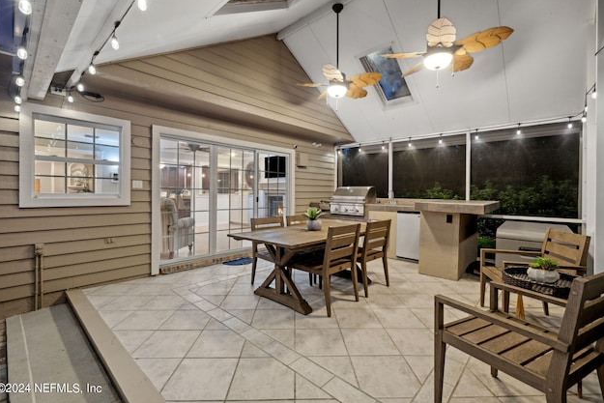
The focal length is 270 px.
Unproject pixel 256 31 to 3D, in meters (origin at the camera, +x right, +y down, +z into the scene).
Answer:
(-0.70, -2.63, 4.18)

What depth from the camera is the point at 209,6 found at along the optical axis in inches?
99.9

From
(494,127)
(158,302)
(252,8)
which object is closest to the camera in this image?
(158,302)

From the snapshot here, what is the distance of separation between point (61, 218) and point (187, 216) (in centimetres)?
145

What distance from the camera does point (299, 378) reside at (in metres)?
1.68

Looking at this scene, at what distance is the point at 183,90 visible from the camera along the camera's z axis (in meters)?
3.45

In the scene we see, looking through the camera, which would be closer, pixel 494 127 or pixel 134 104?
pixel 134 104

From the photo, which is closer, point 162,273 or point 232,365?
point 232,365

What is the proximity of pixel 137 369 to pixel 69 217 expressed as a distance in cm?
218

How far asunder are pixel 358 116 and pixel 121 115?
401 centimetres

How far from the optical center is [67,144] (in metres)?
3.11

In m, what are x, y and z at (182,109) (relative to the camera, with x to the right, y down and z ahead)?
(-1.72, -1.32, 3.88)

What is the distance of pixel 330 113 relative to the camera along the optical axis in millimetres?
5554

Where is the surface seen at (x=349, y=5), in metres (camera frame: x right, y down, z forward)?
(0.66, -2.75, 3.76)

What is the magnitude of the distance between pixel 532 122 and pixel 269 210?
4.52 metres

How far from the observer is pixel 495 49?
3447mm

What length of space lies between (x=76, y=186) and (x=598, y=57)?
512 centimetres

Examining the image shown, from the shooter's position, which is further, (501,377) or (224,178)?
(224,178)

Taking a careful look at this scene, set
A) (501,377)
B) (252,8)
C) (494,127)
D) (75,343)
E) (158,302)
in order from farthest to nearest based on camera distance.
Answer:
(494,127) → (252,8) → (158,302) → (75,343) → (501,377)

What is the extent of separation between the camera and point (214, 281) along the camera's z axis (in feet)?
11.4

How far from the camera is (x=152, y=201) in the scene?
3624 millimetres

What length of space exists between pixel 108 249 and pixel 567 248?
15.6 feet

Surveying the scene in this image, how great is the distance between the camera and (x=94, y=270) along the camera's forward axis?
3.20 meters
